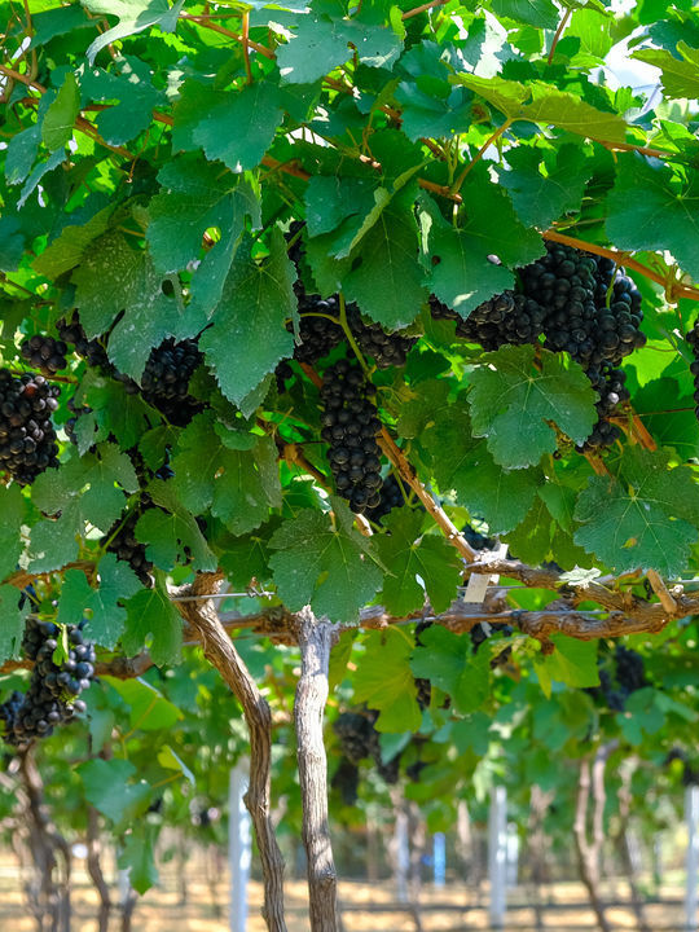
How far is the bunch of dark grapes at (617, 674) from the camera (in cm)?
599.2
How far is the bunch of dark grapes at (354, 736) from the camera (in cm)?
709.0
